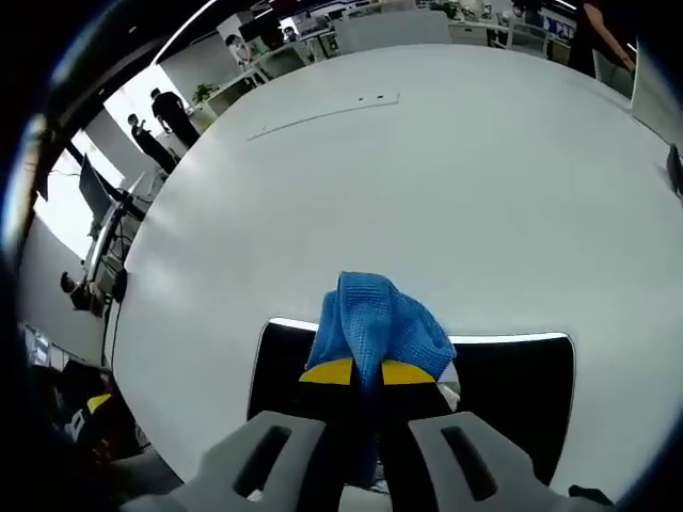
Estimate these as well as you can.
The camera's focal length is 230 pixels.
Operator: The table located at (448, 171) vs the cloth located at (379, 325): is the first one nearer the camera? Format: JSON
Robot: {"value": false}
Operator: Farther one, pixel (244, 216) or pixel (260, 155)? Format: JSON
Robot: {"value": "pixel (260, 155)"}
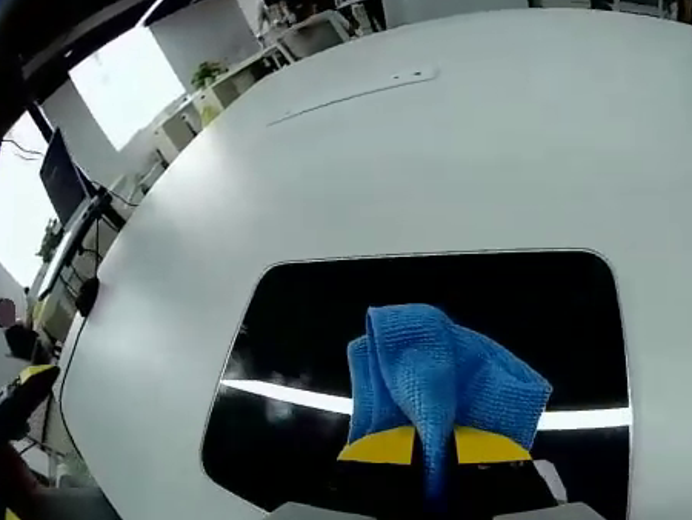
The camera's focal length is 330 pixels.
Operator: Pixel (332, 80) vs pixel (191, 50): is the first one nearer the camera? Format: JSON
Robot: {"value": true}
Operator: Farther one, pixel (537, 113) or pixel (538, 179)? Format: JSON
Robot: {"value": "pixel (537, 113)"}
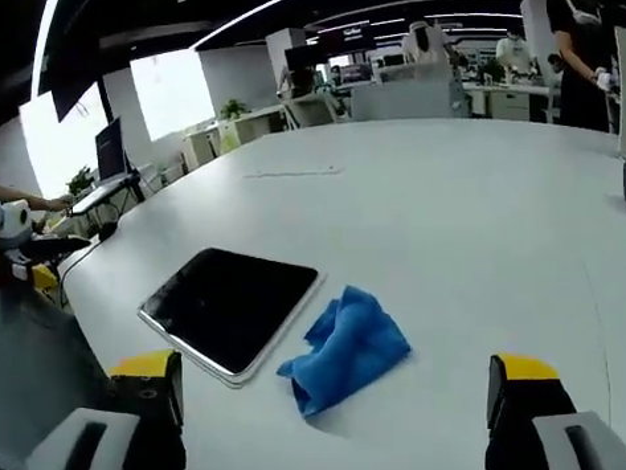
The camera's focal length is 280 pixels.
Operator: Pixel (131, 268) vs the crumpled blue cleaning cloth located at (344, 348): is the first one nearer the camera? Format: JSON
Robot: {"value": false}
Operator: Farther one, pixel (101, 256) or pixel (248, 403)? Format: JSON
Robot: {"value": "pixel (101, 256)"}
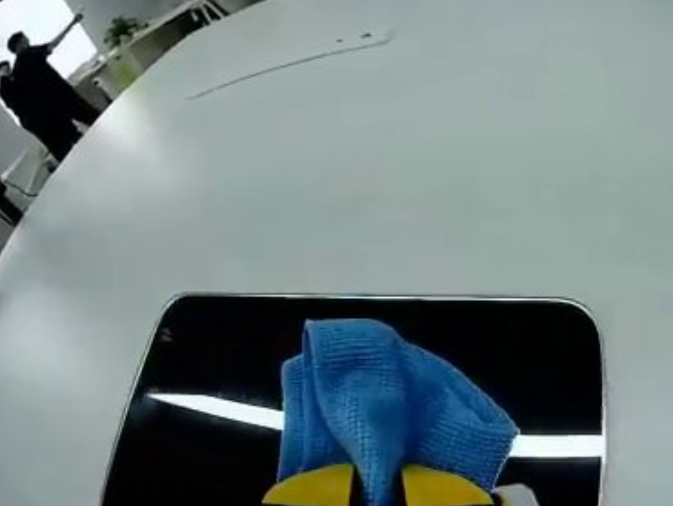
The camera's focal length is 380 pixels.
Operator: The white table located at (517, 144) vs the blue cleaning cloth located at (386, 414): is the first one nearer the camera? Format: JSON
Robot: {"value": false}
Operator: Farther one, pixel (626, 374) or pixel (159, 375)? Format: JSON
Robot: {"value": "pixel (159, 375)"}
